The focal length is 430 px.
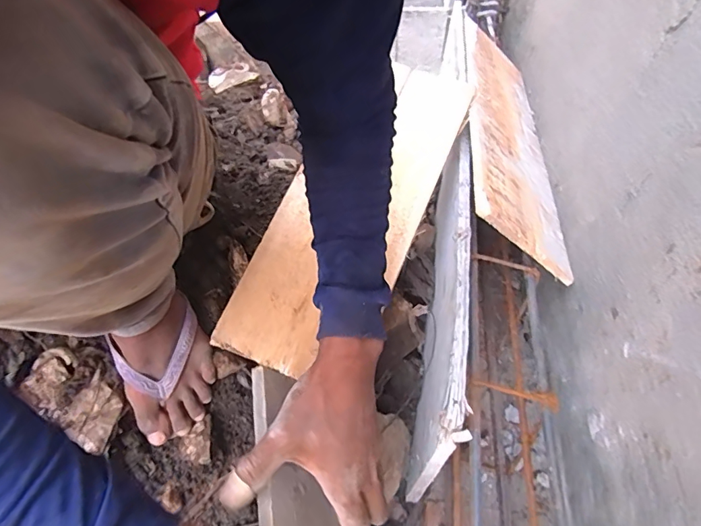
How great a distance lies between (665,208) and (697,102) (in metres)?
0.083

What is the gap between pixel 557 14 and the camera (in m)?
0.745

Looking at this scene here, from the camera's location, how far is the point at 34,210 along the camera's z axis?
130mm

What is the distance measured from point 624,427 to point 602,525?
0.106 meters

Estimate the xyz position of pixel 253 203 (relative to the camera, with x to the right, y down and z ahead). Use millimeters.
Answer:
(-140, -86, 628)

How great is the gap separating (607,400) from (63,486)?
0.457 m

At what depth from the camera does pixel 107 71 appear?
145mm

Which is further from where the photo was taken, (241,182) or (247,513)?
(241,182)

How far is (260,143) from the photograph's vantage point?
79.5 centimetres

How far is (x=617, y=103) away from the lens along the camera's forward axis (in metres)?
0.476

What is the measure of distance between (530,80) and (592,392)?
2.146 feet

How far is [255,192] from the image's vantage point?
64.0 centimetres

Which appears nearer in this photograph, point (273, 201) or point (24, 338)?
point (24, 338)

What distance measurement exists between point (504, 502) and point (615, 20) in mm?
591

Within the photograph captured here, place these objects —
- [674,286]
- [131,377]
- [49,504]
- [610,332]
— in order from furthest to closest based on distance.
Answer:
[131,377] > [610,332] > [674,286] > [49,504]

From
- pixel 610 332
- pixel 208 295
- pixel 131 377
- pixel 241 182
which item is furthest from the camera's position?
pixel 241 182

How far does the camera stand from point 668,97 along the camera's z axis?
1.244 ft

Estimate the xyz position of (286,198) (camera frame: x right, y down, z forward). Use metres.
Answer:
(-0.087, -0.087, 0.590)

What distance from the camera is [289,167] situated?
0.737 metres

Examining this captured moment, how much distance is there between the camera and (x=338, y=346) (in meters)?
0.347

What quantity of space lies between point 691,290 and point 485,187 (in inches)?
9.28

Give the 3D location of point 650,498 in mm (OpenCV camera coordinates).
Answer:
(242, 190, 351)

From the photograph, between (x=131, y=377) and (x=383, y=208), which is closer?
(x=383, y=208)
